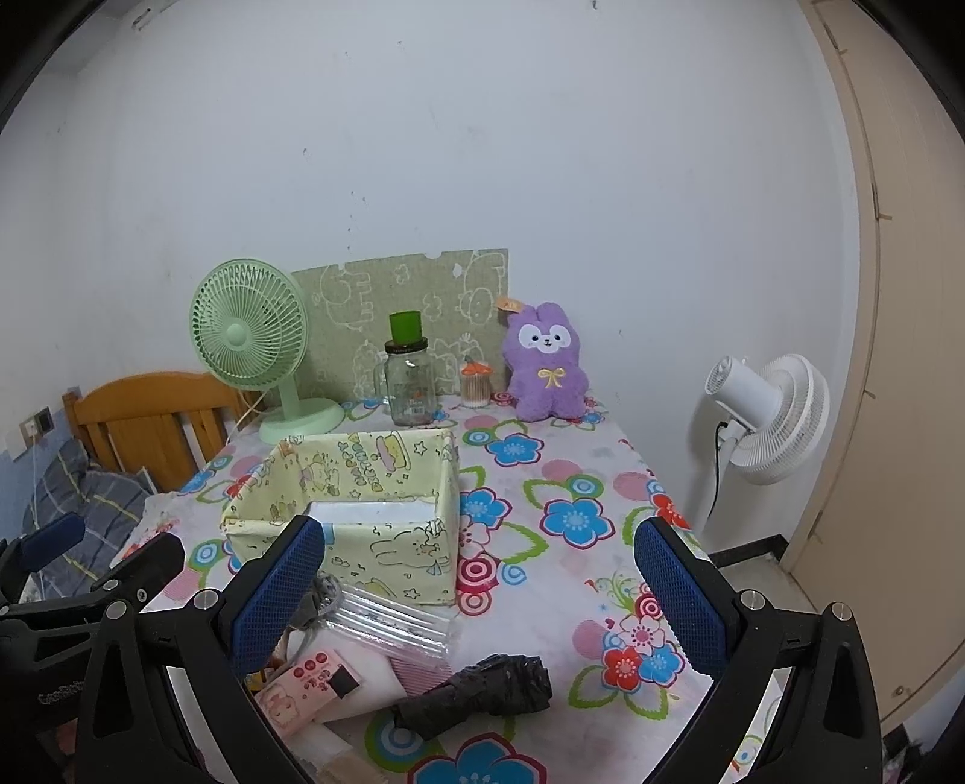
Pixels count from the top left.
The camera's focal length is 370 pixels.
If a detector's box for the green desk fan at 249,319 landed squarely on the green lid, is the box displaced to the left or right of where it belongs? Right
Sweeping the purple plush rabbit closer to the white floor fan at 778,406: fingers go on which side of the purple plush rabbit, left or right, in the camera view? Left
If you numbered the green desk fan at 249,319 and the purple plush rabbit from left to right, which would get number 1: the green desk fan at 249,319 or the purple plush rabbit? The green desk fan
